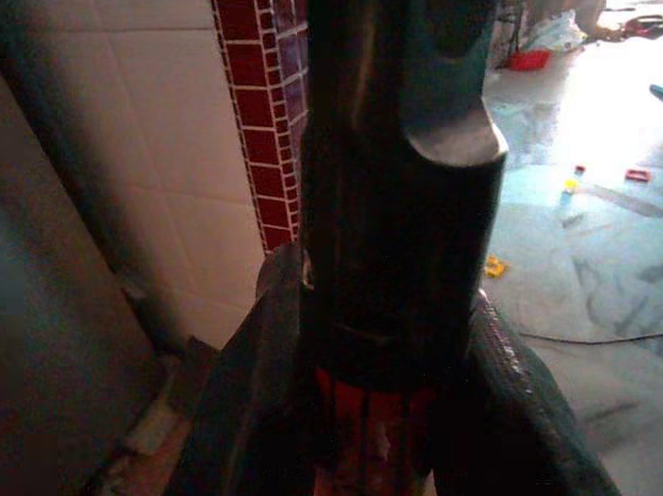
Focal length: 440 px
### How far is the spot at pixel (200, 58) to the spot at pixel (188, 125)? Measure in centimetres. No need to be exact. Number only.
10

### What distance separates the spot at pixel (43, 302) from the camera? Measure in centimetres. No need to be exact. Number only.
64

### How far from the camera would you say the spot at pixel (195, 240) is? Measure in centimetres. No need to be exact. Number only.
75

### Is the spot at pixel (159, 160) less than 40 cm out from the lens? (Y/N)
N

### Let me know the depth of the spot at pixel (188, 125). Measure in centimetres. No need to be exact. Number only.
60

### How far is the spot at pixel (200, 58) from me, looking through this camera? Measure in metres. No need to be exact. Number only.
0.53

